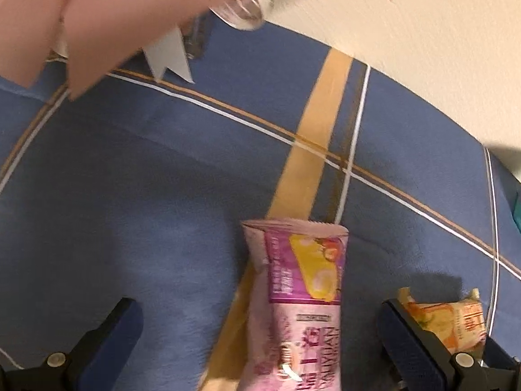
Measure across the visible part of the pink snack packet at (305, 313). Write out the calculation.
True span ~ 4.6 cm
Edges: (248, 312), (339, 314)
Span in the image = sqrt((339 - 248)**2 + (314 - 312)**2) = 91 px
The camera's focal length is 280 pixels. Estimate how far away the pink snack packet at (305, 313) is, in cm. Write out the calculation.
Depth = focal length * true span / span in the image = 280 * 4.6 / 91 = 14.2 cm
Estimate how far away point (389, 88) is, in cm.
24.8
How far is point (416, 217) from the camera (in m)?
0.197
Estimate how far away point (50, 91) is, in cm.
16.9
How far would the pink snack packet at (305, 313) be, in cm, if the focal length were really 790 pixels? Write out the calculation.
Depth = focal length * true span / span in the image = 790 * 4.6 / 91 = 39.9 cm
